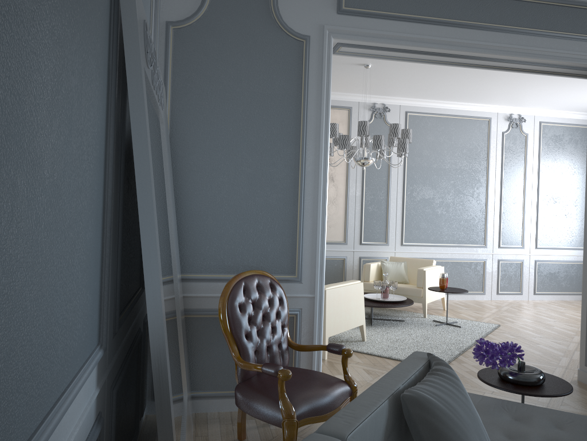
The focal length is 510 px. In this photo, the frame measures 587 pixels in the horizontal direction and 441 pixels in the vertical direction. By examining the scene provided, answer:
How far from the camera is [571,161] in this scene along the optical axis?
7.45 metres

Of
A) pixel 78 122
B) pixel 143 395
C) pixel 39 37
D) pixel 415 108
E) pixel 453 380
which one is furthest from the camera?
pixel 415 108

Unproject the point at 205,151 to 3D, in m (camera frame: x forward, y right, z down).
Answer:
(2.87, -0.50, -0.34)

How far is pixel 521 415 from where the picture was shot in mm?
2045

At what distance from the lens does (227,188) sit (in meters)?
2.89

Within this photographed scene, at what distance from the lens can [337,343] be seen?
4.49 meters

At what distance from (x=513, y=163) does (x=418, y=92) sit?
1889mm

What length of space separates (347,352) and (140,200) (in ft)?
5.26

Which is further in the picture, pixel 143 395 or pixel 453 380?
pixel 143 395

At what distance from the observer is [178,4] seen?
9.31 feet

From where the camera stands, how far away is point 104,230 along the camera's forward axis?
4.48ft

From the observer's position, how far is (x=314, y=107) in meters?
2.99

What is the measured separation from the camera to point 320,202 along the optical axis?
299 centimetres

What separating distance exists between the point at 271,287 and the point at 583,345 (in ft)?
8.02

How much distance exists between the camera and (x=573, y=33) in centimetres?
330

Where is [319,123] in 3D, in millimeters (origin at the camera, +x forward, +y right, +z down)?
(2991, 150, -516)

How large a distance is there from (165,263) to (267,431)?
4.06 feet

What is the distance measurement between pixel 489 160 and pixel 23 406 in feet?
23.8

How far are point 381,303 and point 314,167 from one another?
8.82 feet

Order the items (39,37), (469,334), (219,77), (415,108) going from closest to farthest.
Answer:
1. (39,37)
2. (219,77)
3. (469,334)
4. (415,108)

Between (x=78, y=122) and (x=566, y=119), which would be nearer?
(x=78, y=122)

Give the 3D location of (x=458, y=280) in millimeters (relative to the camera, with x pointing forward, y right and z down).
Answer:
(7118, 2316, 963)

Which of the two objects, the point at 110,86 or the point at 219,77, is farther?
the point at 219,77
